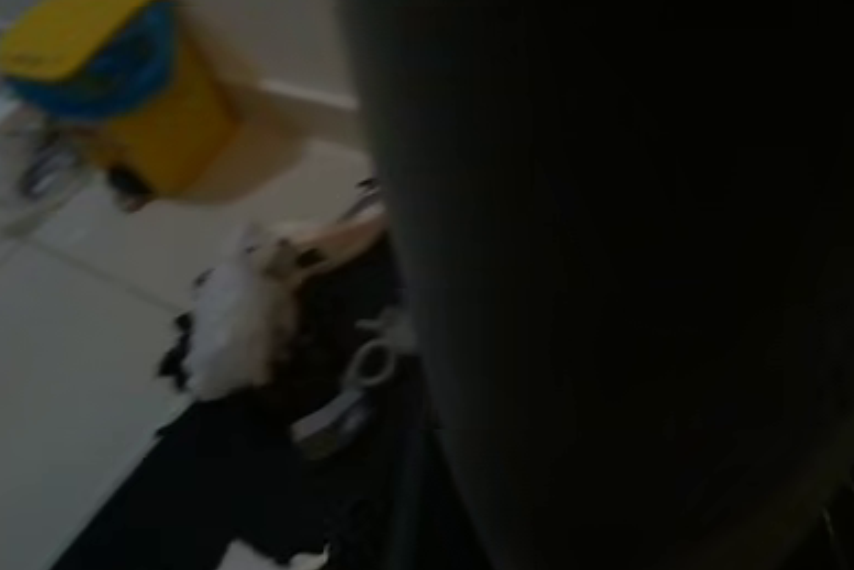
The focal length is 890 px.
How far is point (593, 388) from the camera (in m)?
0.06
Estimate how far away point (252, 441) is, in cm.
86.4
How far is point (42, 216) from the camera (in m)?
1.20
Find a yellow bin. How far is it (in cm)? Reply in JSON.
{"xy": [102, 53], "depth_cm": 101.9}
